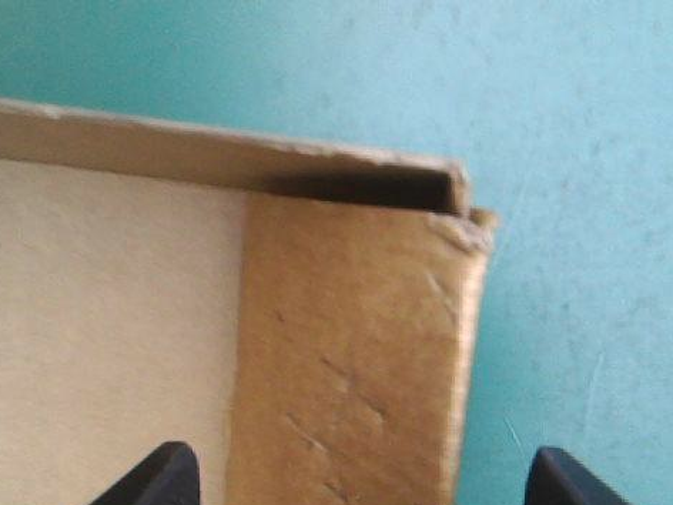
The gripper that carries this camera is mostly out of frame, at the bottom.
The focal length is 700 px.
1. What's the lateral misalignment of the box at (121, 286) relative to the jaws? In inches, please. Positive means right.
-3.0
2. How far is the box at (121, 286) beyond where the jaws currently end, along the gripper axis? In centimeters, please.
11.1
